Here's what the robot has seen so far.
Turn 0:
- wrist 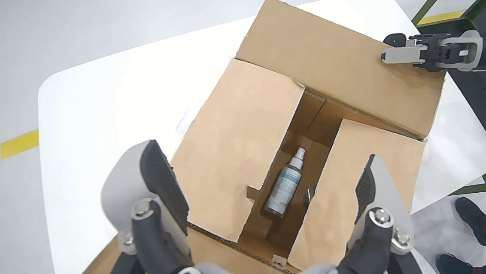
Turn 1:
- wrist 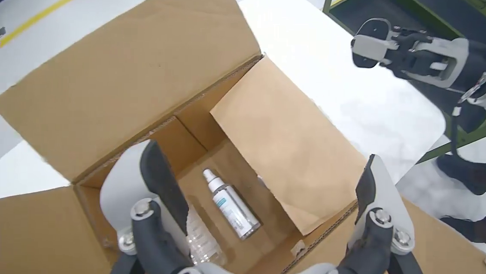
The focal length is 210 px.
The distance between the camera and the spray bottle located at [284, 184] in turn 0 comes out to 37.2 centimeters.
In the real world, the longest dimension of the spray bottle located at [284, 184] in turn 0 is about 13.5 centimeters.
